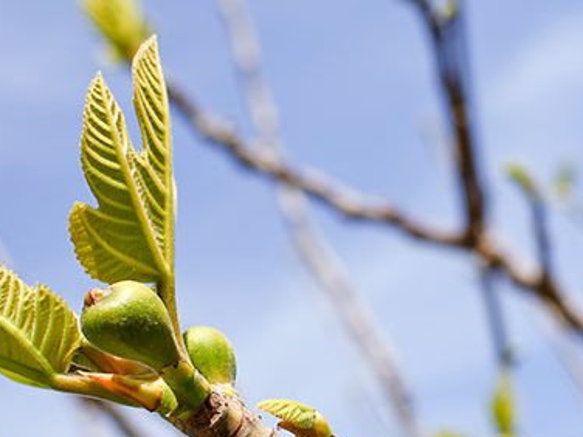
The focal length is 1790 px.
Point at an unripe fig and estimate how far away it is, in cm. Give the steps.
Location: (131, 324)
Edges: (87, 295), (180, 358)
Apparent size = √((180 − 87)² + (358 − 295)²) = 112 px
True size ≈ 2.1 cm
Distance from the camera = focal length × true size ÷ apparent size = 1790 × 2.1 ÷ 112 = 33.6 cm
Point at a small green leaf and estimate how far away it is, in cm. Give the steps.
Location: (126, 183)
Edges: (123, 279), (151, 37)
Apparent size = √((151 − 123)² + (279 − 37)²) = 244 px
True size ≈ 4.7 cm
Distance from the camera = focal length × true size ÷ apparent size = 1790 × 4.7 ÷ 244 = 34.5 cm
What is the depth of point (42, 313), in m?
0.338
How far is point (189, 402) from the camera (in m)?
0.341
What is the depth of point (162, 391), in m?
0.339
